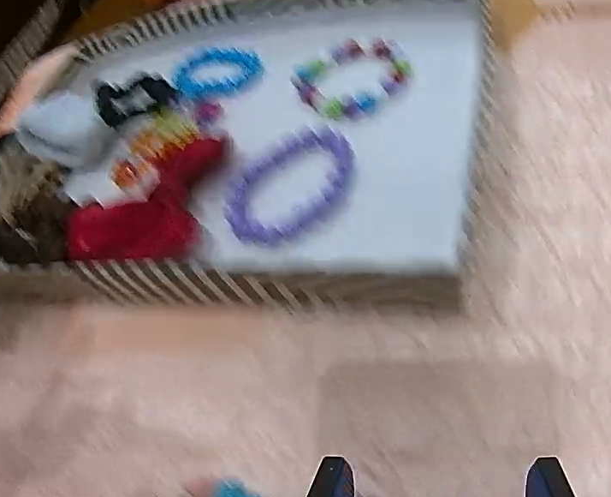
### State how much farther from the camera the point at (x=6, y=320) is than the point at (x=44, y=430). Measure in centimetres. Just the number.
5.5

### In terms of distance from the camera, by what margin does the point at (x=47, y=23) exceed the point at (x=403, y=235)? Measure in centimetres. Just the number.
41.8

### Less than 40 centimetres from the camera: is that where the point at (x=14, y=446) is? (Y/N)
Y.

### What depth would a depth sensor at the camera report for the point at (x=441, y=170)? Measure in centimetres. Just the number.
24.9

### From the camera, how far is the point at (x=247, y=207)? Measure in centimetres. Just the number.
27.0

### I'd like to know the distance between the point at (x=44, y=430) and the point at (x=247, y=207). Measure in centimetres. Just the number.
15.6

